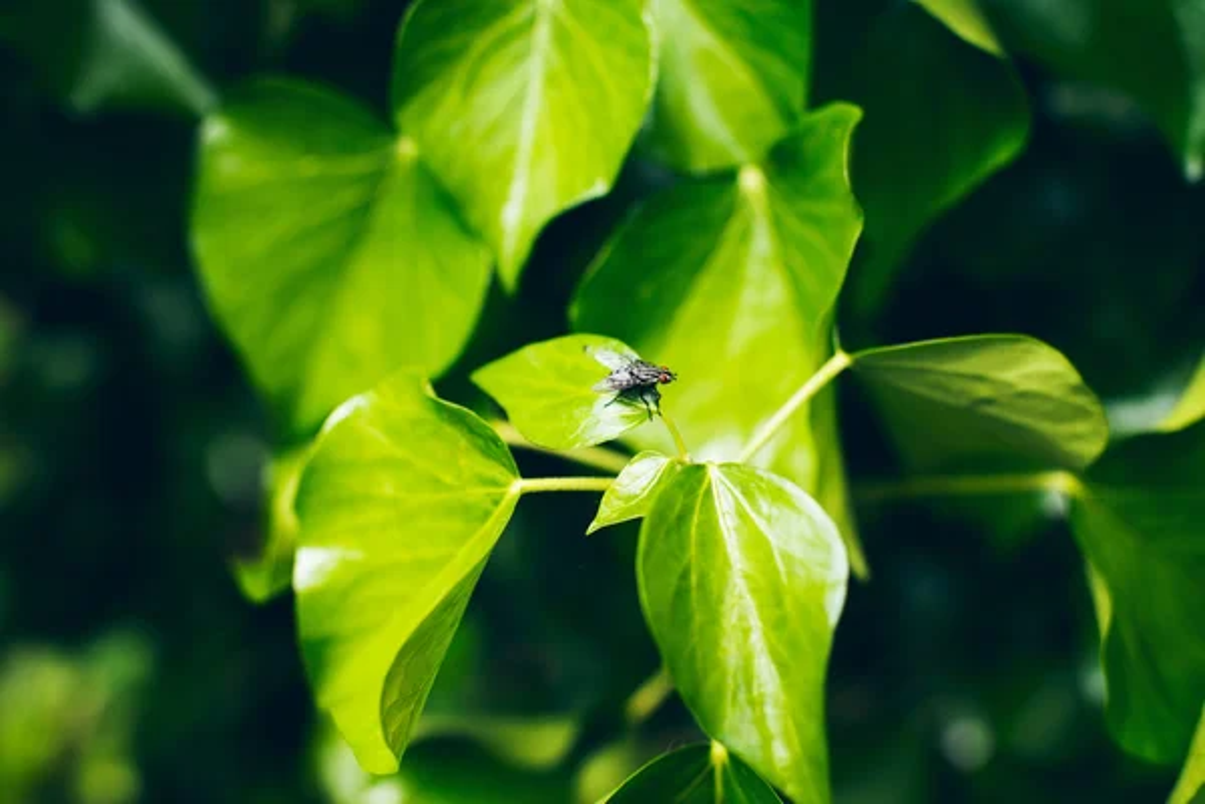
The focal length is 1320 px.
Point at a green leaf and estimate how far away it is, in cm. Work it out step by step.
Position in the image: (394, 553)
Endpoints: (362, 766), (422, 380)
Size in the image = √((422 - 362)² + (766 - 380)²) = 391 px
True size ≈ 3.7 cm
Depth = focal length · true size / size in the image = 1320 · 3.7 / 391 = 12.5 cm
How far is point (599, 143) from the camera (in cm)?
13.2
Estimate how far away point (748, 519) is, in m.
0.115
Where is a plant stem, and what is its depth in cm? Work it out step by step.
Position in the image: (969, 485)
Endpoints: (854, 491), (1079, 481)
Size in the image = √((1079 - 854)² + (491 - 481)²) = 225 px
True size ≈ 2.6 cm
Depth = focal length · true size / size in the image = 1320 · 2.6 / 225 = 15.3 cm
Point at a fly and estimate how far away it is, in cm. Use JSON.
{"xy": [631, 378], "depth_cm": 12.3}
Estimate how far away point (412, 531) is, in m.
0.126
